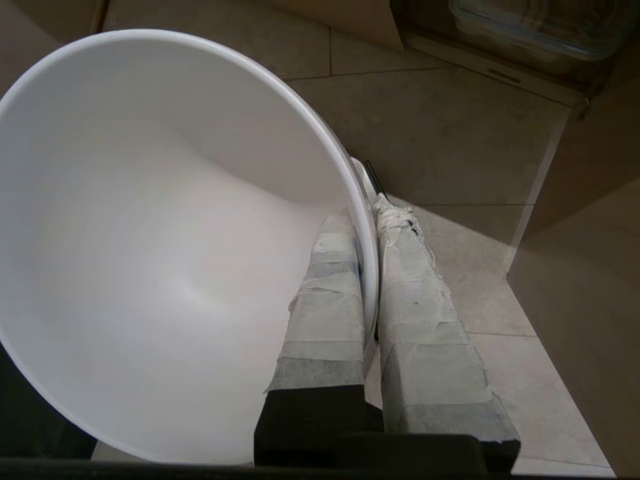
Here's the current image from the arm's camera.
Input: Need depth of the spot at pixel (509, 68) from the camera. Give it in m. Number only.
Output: 0.898
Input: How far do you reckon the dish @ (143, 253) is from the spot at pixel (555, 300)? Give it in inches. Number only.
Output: 26.1
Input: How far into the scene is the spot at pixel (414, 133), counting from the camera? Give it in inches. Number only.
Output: 42.7
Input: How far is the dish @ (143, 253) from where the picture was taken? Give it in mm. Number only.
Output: 168
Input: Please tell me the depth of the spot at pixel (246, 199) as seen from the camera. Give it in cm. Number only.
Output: 17.0
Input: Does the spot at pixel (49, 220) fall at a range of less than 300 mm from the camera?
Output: yes
